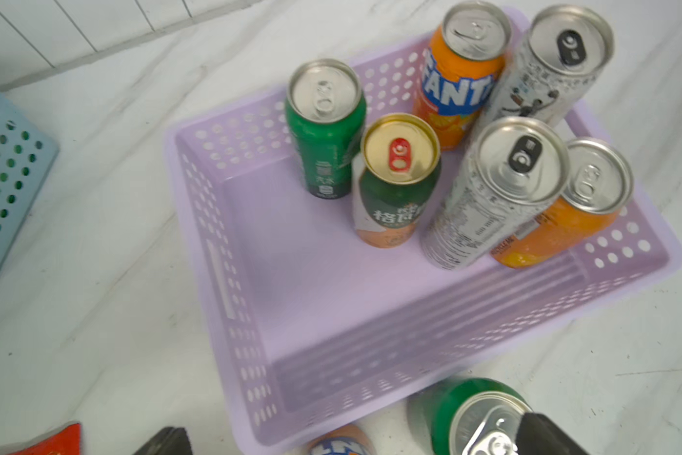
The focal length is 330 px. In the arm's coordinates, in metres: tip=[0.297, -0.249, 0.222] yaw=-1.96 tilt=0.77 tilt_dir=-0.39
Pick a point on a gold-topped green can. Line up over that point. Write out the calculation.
Gold-topped green can: at (399, 181)
Spot straight below the gripper: (334, 386)
Offset right in the image ≈ 0.045 m
Offset up in the image ≈ 0.127 m
Image right, in the arm's axes = (cos(yaw), sin(yaw)) = (cos(-1.96), sin(-1.96)) = (-0.379, -0.925)
Image up, in the arm's axes = (-sin(yaw), cos(yaw)) = (0.925, -0.379)
Move = offset right · image right + offset up · image up = 0.045 · (-0.379, -0.925) + 0.127 · (0.925, -0.379) = (0.100, -0.090) m
New position = tip + move = (0.297, -0.249) + (0.100, -0.090) = (0.397, -0.339) m
Distance to move = √(0.100² + (-0.090)²) = 0.135 m
Lined up to begin with (within 0.02 m)? 0.135 ≥ 0.02, so no
